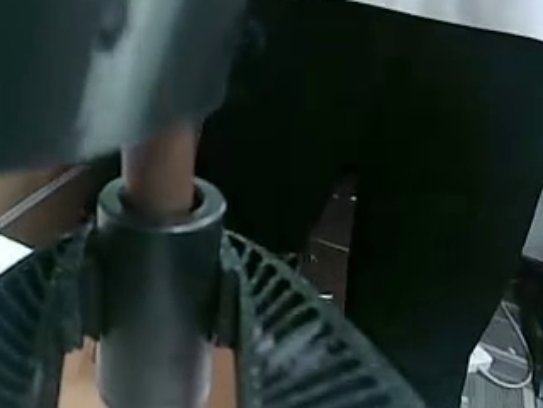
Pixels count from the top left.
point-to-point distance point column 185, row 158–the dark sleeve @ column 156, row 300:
2.5 cm.
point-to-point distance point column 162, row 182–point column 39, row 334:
3.3 cm.
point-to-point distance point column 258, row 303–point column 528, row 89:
67.8 cm.
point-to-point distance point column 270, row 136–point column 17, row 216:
68.2 cm.
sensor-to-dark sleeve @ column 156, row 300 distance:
13.3 cm.
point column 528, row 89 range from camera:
74.2 cm.
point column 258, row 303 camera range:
12.0 cm.
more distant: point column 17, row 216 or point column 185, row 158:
Point column 17, row 216.
